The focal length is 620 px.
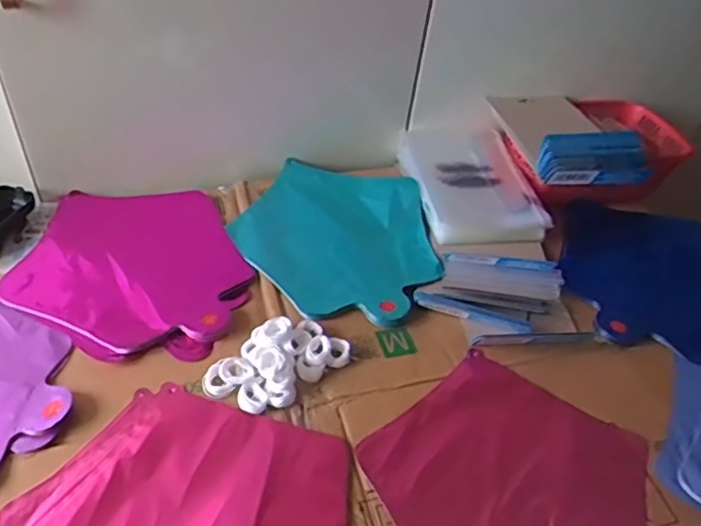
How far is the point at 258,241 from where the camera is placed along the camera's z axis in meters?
0.694

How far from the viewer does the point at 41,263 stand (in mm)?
631

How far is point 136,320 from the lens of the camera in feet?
1.965

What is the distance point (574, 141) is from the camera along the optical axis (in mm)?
775

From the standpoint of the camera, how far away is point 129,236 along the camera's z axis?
675mm

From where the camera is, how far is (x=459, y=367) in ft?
2.017

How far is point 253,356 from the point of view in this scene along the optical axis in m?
0.565

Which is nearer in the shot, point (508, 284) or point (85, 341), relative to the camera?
point (85, 341)

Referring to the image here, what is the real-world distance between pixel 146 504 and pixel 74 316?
0.217 meters

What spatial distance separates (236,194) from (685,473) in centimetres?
55.5

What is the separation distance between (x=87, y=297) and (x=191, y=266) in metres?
0.109

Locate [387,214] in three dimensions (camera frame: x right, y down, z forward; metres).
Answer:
(0.044, -0.059, 0.762)

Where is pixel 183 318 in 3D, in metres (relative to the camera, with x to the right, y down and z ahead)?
(-0.162, 0.054, 0.596)

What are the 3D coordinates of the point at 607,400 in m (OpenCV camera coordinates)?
(0.247, 0.133, 0.614)

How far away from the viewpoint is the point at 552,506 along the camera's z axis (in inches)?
21.01

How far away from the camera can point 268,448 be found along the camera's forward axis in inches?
20.13

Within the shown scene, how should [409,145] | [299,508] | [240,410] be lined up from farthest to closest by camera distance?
[409,145], [240,410], [299,508]

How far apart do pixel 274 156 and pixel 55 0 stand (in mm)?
590

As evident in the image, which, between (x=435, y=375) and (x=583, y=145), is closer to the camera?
(x=435, y=375)

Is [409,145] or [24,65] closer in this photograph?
[24,65]

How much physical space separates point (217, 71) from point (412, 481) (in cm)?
76.9

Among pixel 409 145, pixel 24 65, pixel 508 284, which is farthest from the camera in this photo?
pixel 409 145

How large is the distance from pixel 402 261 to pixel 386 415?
0.199 m
